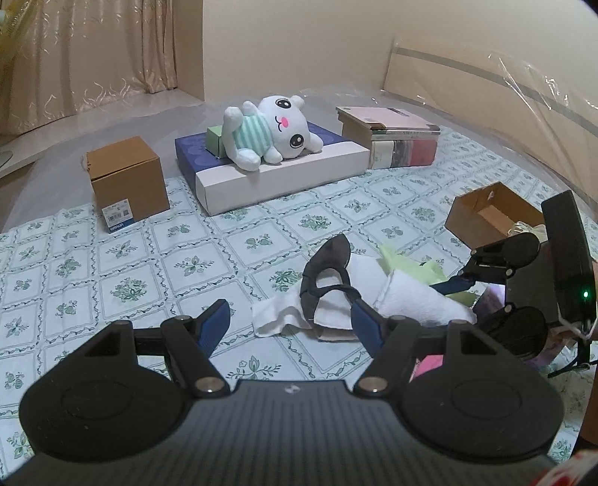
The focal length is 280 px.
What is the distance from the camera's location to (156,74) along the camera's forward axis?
144.4 centimetres

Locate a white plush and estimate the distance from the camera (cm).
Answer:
[269, 135], 44.9 cm

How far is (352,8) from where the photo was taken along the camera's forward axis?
3.872ft

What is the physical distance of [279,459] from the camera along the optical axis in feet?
0.12

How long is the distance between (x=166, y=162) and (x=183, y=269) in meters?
0.37

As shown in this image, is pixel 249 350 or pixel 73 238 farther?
pixel 73 238

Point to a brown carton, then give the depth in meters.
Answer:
[127, 180], 0.380 meters

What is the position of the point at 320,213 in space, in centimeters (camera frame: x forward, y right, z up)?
(46.9, 4.9, 3.9)

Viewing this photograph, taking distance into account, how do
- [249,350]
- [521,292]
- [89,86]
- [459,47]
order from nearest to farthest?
[521,292]
[249,350]
[459,47]
[89,86]

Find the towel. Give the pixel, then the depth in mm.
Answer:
[418,299], 258 mm

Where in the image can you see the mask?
(328, 269)

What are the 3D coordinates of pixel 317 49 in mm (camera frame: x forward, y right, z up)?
(1259, 139, 1008)

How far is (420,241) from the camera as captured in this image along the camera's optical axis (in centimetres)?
42.4

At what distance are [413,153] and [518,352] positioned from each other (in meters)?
0.59

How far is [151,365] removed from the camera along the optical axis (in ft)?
0.78

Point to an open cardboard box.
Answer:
(485, 213)

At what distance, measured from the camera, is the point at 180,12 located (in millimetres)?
1089

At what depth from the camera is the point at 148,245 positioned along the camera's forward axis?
38.2 centimetres

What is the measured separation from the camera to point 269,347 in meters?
0.28

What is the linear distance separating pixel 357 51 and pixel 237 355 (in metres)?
1.73

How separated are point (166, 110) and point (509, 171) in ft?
4.45

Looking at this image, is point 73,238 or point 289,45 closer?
point 73,238
